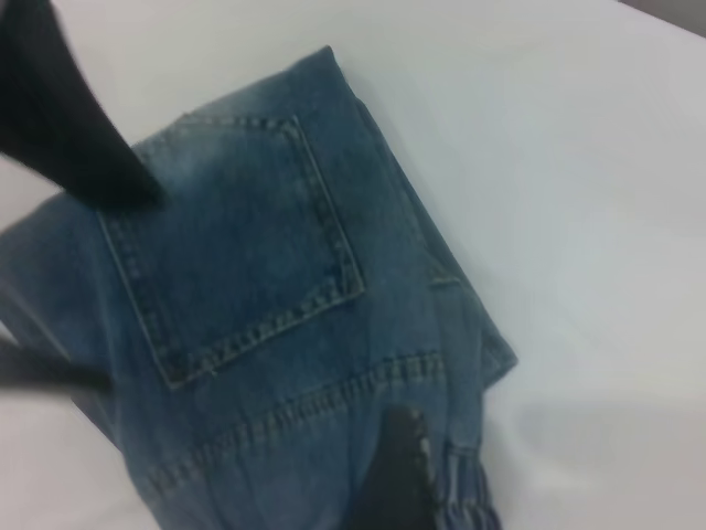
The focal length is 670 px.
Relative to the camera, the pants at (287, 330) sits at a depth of 0.349 m.
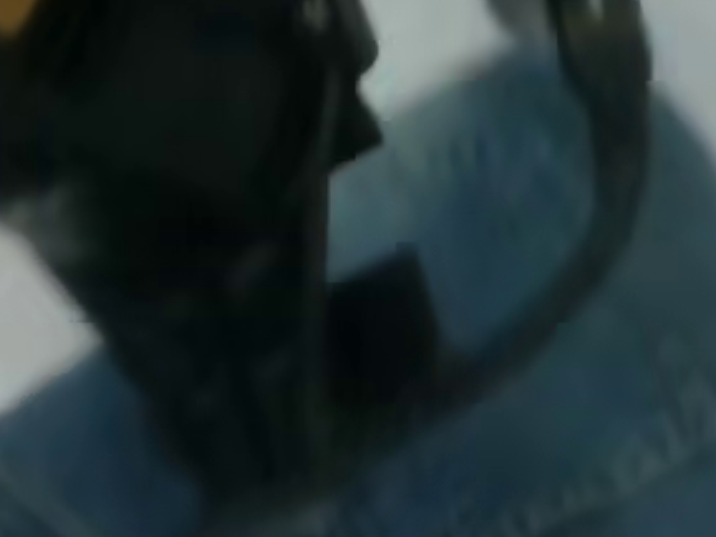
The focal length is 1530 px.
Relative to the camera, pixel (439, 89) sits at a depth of 0.480 m.
